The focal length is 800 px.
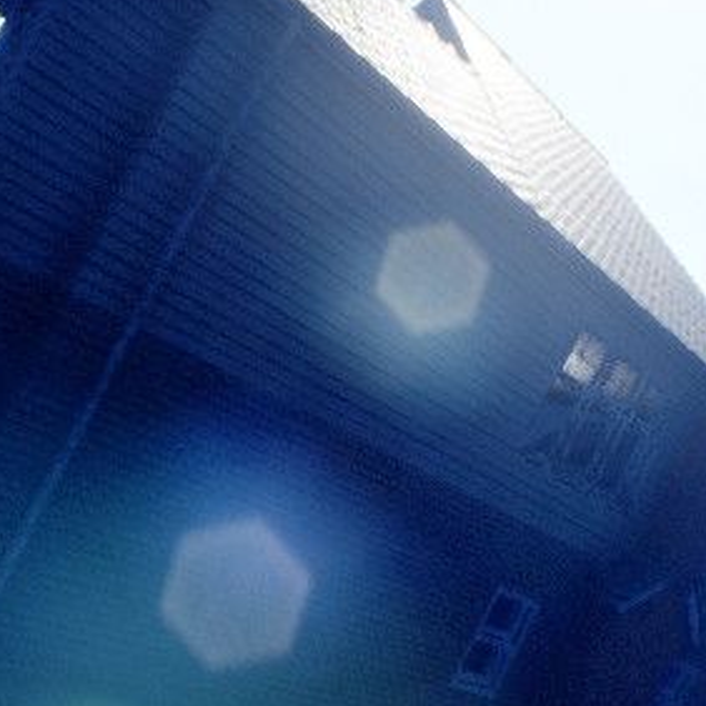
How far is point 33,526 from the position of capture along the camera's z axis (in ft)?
24.6

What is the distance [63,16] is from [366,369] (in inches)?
183

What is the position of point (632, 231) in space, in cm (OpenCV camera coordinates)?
(509, -217, 1484)

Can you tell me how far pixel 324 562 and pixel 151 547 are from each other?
2.22 meters

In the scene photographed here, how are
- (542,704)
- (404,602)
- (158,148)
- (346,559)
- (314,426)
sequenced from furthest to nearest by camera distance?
(542,704) > (404,602) > (346,559) > (314,426) > (158,148)

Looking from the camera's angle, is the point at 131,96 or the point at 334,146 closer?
the point at 131,96

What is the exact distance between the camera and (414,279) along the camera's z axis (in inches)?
372

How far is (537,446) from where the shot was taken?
22156 mm

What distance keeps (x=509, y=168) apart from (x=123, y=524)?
20.7 ft

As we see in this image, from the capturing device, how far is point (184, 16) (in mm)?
8075

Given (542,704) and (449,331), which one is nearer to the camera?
(449,331)

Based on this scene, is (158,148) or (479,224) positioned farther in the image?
(479,224)

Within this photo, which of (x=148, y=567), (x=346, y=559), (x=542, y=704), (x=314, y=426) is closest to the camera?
(x=148, y=567)

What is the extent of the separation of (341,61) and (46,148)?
2938mm

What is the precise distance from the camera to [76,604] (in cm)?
796

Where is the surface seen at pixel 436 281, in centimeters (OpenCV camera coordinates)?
(100, -82, 964)

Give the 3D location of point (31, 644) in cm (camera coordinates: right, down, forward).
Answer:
(-321, 293, 779)

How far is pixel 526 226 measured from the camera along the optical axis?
9.85m

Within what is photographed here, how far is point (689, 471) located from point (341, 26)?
8.65 metres

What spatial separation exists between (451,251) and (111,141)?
402 cm

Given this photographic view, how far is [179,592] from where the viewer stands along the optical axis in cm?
855

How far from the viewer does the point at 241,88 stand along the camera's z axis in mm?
7951

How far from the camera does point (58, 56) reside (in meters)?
7.54
